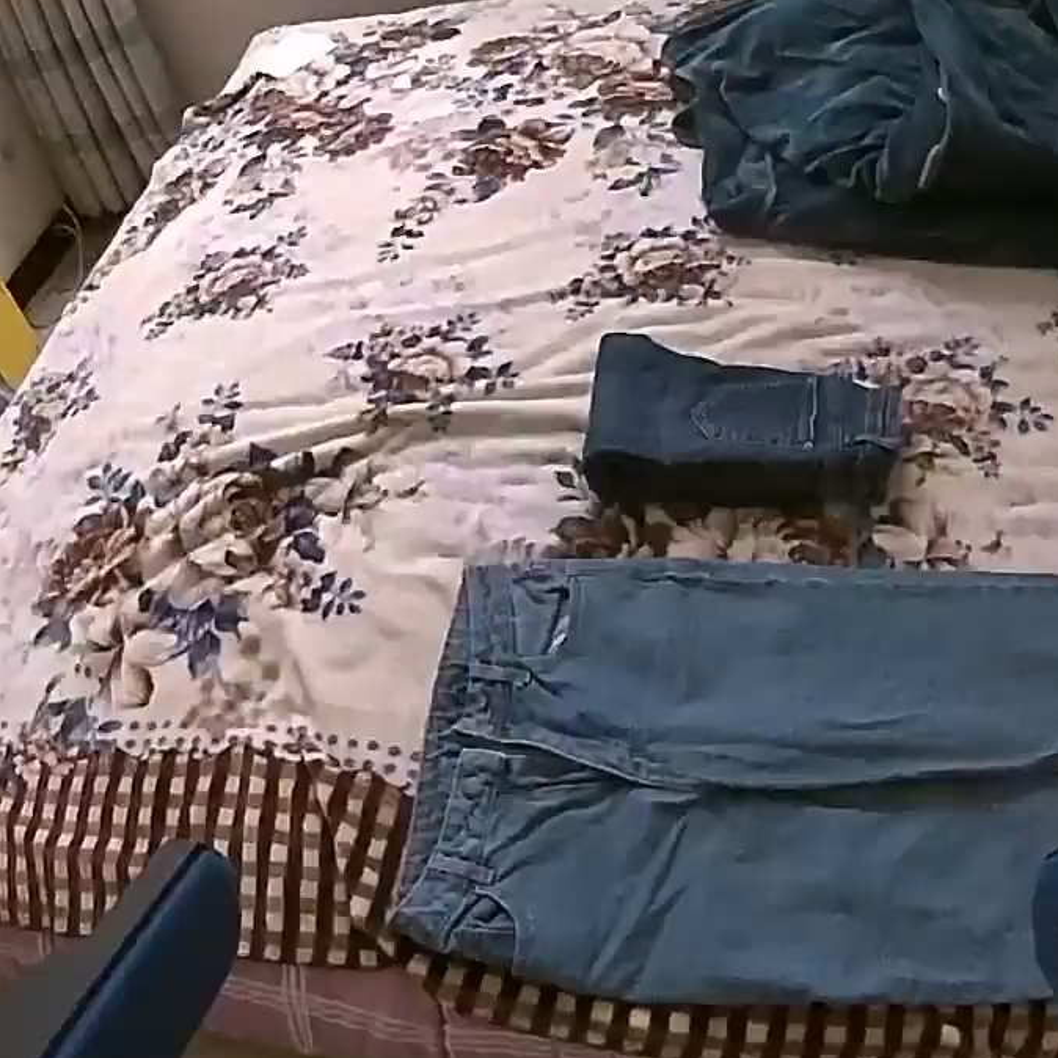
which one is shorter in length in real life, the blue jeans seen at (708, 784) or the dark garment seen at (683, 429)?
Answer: dark garment
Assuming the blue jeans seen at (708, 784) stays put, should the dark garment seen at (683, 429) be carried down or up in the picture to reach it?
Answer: down
